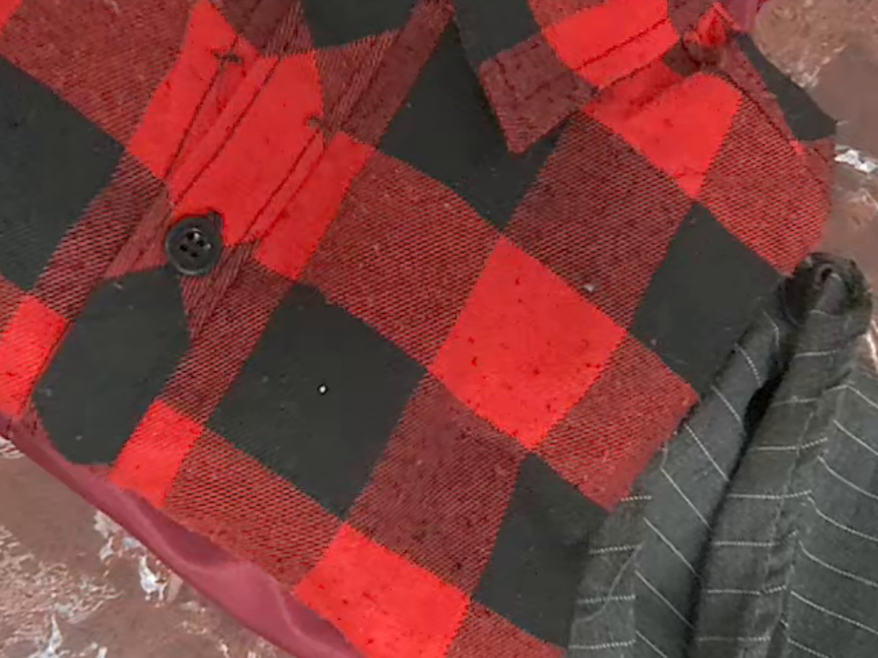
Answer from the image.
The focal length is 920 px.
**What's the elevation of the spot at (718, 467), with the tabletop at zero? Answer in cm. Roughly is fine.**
4

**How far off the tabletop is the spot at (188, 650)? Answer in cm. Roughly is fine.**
0

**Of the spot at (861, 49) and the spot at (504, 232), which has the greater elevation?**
spot at (504, 232)

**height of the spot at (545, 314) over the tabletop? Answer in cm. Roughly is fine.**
6

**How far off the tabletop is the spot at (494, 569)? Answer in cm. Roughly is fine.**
5

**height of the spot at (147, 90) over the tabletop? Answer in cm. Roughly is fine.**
7

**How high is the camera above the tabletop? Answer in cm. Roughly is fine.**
27

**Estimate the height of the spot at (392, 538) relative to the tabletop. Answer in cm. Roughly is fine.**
6

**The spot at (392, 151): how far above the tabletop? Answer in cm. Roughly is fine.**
6

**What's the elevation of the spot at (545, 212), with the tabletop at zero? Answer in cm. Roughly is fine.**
6

